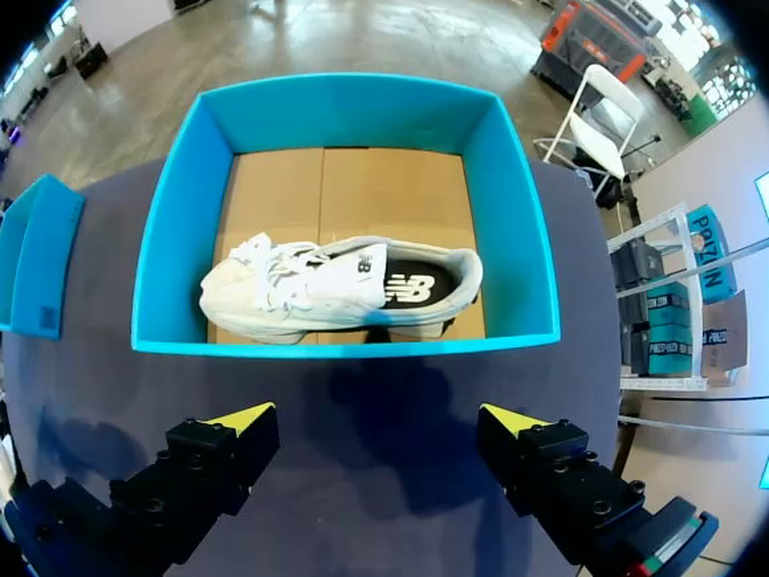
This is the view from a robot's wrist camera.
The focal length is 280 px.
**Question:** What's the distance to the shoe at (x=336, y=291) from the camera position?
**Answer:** Estimated at 21.7 cm.

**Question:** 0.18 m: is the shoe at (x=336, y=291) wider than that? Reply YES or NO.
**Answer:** NO

